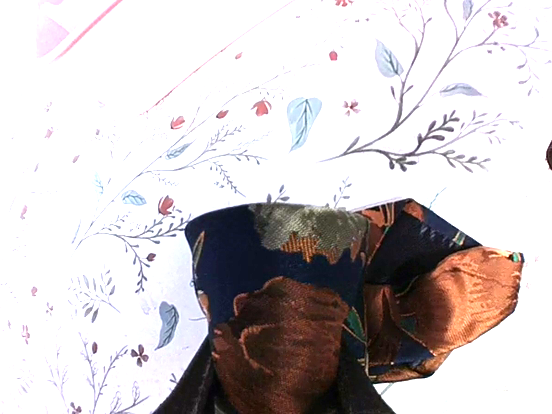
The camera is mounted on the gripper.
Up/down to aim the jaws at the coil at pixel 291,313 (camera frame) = up
